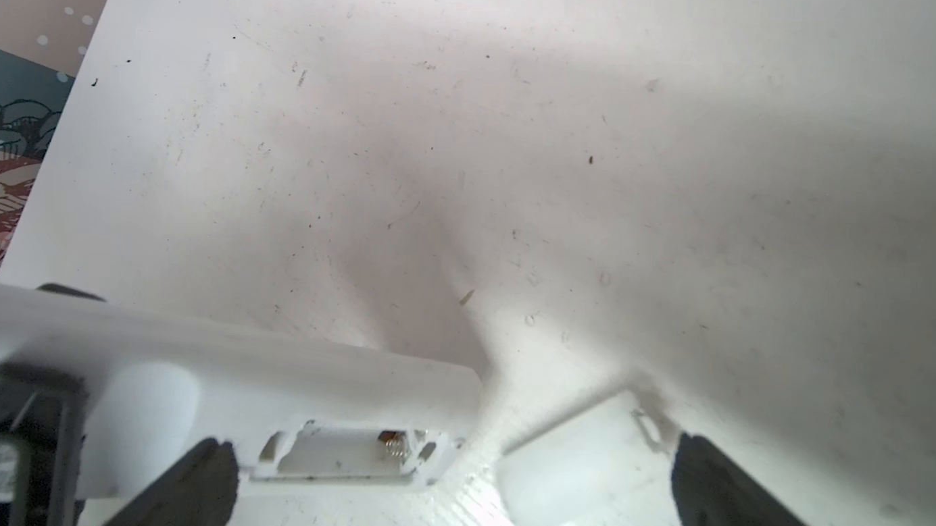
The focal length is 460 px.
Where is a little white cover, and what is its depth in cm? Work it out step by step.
Pixel: (572, 467)
Edges: (505, 509), (657, 424)
Size in pixels = sqrt((657 - 505)^2 + (509 - 424)^2) = 174 px
Physical size ≈ 6.3 cm
Distance = focal length * physical size / size in pixels = 460 * 6.3 / 174 = 16.7 cm
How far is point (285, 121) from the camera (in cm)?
26.5
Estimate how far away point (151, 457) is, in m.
0.110
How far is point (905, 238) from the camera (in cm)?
13.1
